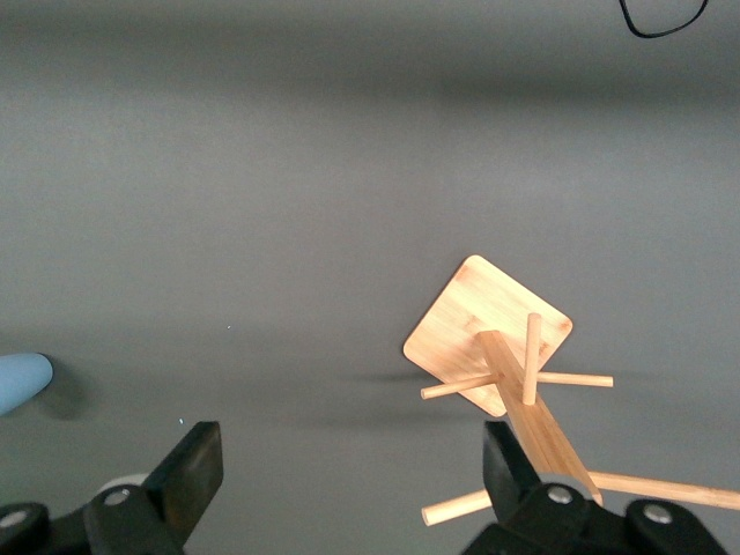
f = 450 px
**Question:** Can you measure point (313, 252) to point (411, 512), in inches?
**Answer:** 15.4 in

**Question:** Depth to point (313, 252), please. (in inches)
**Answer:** 23.2 in

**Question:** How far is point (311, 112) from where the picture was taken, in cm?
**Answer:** 56.3 cm

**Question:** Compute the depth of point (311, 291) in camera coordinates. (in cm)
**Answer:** 59.6 cm

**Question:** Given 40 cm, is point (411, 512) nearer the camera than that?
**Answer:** No

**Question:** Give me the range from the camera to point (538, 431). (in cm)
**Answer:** 32.0 cm

